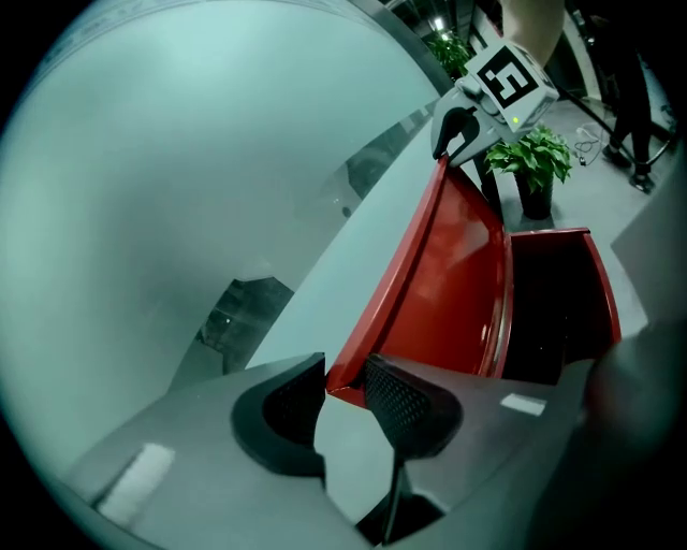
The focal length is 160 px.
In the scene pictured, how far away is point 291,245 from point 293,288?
3.6cm

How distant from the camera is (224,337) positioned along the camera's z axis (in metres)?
0.098

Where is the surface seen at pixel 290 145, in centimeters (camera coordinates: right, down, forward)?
(-4.9, -11.9, 12.3)

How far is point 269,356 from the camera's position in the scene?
0.378 feet

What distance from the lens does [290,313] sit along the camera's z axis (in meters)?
0.127

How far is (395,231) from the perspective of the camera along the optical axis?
0.672 feet

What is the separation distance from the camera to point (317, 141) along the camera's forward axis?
0.139 m

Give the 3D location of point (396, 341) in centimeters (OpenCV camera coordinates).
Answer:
(4.5, 5.6, 12.6)

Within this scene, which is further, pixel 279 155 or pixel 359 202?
pixel 359 202

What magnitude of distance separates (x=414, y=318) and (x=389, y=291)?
45 mm

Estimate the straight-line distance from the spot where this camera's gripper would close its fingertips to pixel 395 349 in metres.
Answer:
0.040

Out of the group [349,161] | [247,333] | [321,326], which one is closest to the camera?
[247,333]

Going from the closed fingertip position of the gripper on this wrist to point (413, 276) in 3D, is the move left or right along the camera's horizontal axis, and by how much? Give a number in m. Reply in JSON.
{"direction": "right", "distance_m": 0.056}

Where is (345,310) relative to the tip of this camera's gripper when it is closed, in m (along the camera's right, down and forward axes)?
(-0.006, -0.017, 0.047)

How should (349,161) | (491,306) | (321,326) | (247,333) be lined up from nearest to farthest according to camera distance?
(247,333)
(321,326)
(349,161)
(491,306)

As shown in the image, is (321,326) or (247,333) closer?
(247,333)

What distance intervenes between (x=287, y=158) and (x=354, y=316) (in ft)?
0.542

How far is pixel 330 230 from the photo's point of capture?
5.92 inches

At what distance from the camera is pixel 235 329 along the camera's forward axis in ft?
0.338

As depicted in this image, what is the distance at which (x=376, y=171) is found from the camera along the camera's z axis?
0.191 meters

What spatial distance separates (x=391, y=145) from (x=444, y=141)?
0.084m

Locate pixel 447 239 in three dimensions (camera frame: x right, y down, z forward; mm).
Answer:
(119, -40, 164)

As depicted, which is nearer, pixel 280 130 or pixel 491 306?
pixel 280 130

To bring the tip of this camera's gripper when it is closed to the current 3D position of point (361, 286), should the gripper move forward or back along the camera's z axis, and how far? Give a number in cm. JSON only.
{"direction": "forward", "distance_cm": 5.9}

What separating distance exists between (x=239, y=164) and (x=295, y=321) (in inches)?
5.33

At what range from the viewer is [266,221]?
116 mm

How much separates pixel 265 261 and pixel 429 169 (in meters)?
0.373
